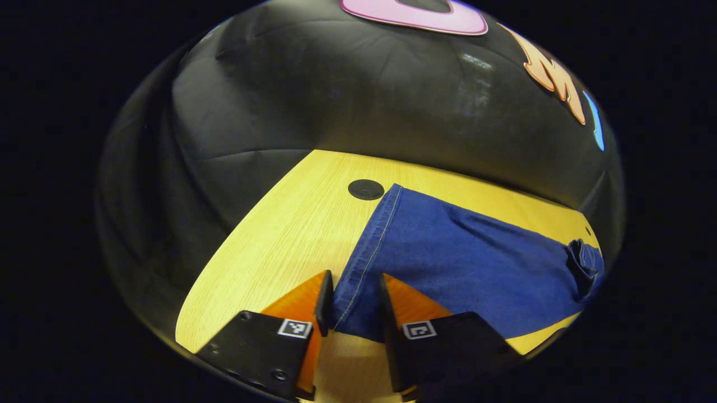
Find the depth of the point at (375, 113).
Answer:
About 31.0 cm.
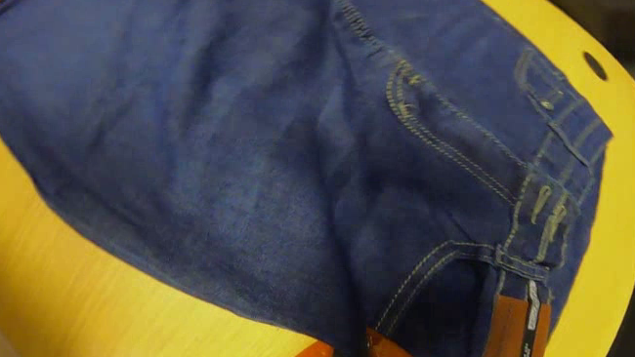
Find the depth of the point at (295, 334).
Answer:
About 14.7 cm.
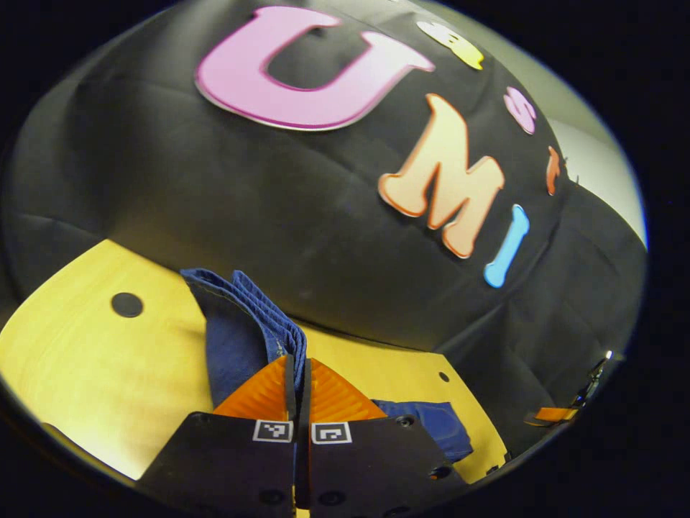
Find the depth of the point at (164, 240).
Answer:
About 31.5 cm.
